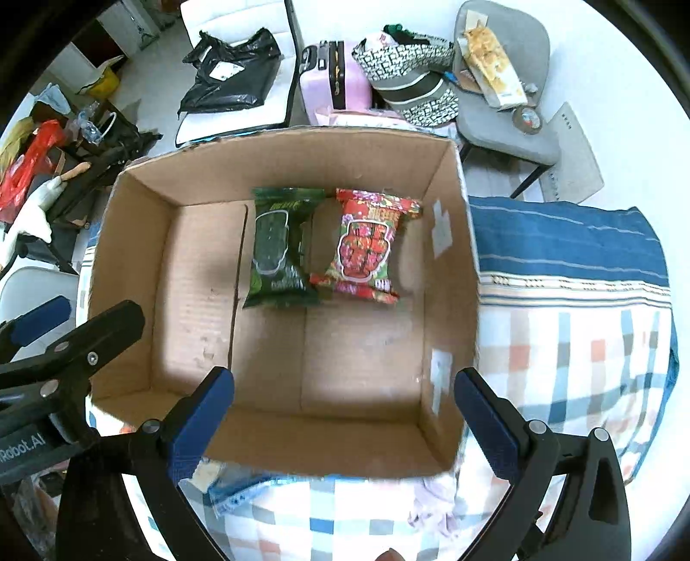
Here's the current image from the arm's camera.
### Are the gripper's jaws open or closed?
The jaws in view are open, with a wide gap between them.

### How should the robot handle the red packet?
Grip it gently around the middle so the soft packaging isn't crushed or torn.

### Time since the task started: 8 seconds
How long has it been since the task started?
It has been 8 seconds since the task started.

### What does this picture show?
Black robot grippers with blue pads are at the edge of an open cardboard box holding a green packet and a red packet, in a cluttered room with chairs, bags and a checked cloth.

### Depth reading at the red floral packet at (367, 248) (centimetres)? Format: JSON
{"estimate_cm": 22.8}

